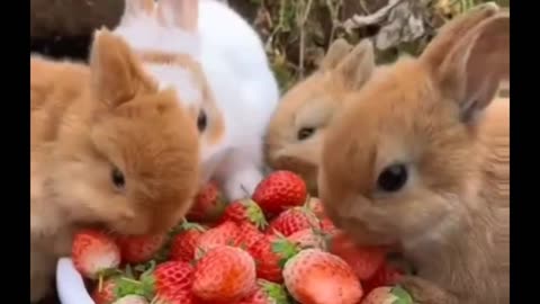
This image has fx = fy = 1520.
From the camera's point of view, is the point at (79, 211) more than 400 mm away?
Yes

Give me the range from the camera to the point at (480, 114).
The distance from the camera to the point at (480, 114) is 706 mm.

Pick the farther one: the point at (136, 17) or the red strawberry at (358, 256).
Between the point at (136, 17) and the red strawberry at (358, 256), the greater distance from the camera belongs to the point at (136, 17).

